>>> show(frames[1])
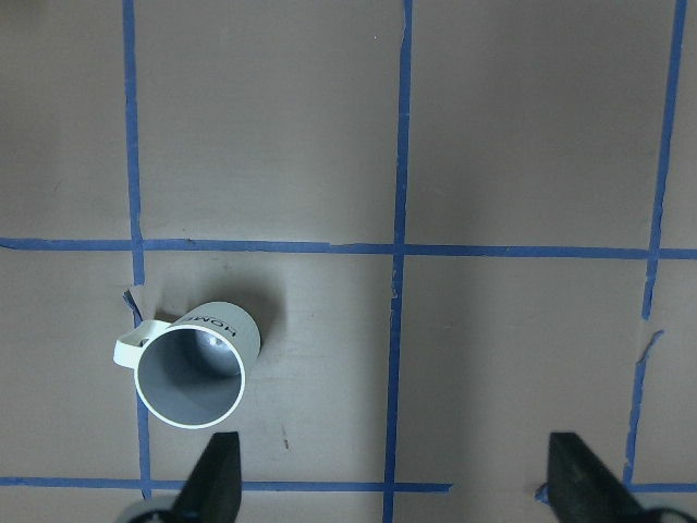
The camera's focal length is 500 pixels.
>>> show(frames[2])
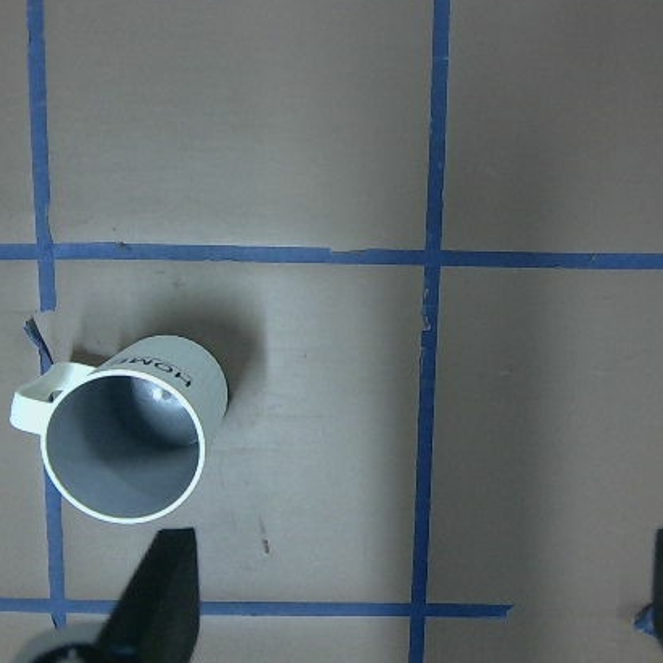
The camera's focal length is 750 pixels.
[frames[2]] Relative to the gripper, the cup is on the left.
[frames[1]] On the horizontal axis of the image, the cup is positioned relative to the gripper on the left.
